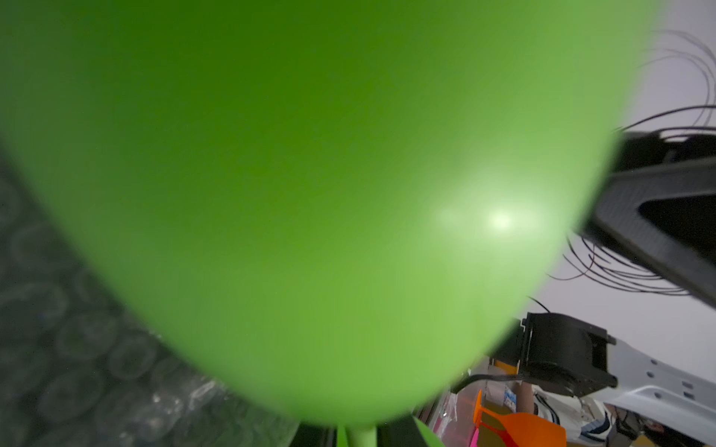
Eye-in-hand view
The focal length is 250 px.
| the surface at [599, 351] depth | 306 millimeters |
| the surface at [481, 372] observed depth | 357 millimeters |
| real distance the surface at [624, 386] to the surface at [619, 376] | 9 millimeters |
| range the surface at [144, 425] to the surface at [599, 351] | 440 millimeters |
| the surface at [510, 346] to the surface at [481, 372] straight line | 54 millimeters |
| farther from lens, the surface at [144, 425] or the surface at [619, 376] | the surface at [619, 376] |
